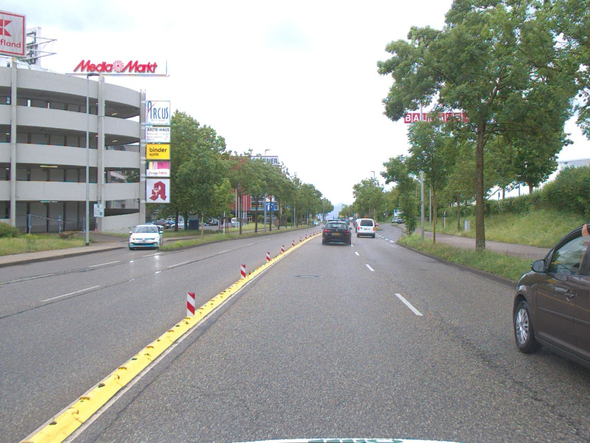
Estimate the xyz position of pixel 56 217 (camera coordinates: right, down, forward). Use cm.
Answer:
(-2159, -35, 5507)

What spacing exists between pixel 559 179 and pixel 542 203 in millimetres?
8865

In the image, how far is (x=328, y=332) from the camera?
27.0 ft

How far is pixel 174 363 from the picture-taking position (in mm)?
6483

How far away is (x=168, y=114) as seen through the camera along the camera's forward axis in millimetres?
60806

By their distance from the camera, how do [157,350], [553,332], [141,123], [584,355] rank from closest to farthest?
[584,355] → [553,332] → [157,350] → [141,123]

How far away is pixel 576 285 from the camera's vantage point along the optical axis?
589 cm

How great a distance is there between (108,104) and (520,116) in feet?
146

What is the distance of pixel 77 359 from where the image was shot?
675cm

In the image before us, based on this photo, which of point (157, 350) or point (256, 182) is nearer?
point (157, 350)

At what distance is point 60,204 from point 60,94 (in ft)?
31.7

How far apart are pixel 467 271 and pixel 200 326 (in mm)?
12713

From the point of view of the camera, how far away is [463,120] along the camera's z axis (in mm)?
25203

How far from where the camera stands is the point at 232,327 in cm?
864

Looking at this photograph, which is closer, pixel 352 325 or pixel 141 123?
pixel 352 325

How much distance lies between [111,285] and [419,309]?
7.93 m

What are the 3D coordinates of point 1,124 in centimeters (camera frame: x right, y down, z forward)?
(-2322, -727, 4831)

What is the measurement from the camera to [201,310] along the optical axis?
921 cm

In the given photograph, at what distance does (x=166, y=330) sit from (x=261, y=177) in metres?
53.2

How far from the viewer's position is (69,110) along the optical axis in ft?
185

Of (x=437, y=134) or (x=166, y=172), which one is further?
(x=166, y=172)

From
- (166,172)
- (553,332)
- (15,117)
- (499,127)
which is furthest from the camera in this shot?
(166,172)

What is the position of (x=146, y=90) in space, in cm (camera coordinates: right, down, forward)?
(-1493, -1258, 6080)
